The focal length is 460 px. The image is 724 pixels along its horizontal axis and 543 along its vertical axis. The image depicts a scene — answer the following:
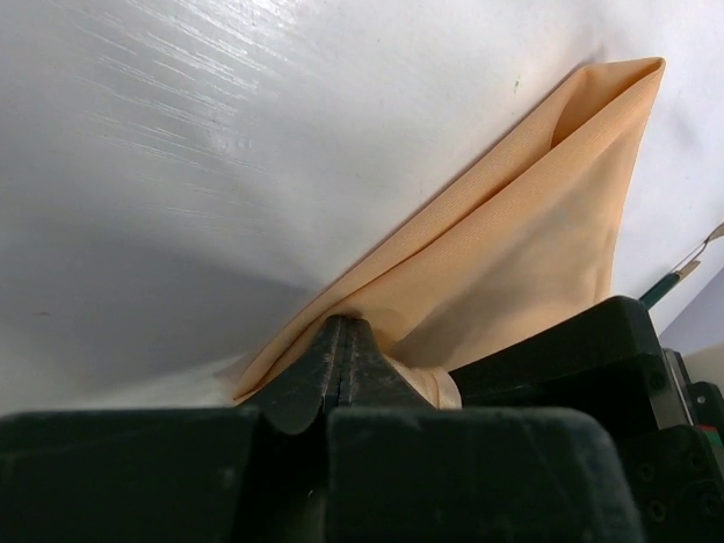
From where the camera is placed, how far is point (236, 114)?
0.09m

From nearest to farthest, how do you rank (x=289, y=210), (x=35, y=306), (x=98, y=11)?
(x=98, y=11), (x=35, y=306), (x=289, y=210)

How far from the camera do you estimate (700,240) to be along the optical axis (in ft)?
1.41

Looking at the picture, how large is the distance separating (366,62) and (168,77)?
0.137ft

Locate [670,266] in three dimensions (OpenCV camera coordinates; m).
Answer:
(0.291, -0.005, 0.422)

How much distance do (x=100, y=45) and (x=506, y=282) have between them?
171 millimetres

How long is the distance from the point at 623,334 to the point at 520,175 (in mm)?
61

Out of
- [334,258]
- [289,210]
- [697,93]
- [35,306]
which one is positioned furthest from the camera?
[697,93]

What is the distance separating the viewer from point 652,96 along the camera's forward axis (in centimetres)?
15.9

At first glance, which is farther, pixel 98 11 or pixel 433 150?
pixel 433 150

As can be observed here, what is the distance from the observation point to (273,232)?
0.371 feet

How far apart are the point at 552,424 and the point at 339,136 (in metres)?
0.09

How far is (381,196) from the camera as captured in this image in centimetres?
12.8

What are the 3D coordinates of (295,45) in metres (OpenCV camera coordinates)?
(-0.013, -0.043, 0.087)

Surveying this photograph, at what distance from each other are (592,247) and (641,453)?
0.382 ft

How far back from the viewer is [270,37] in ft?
0.27

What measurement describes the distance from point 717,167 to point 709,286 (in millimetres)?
487

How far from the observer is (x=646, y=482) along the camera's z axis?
0.13m

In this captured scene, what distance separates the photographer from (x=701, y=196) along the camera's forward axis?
332 millimetres

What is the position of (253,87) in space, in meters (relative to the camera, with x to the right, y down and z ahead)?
(-0.021, -0.035, 0.087)

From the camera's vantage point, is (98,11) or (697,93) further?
(697,93)

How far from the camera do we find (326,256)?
0.427 feet
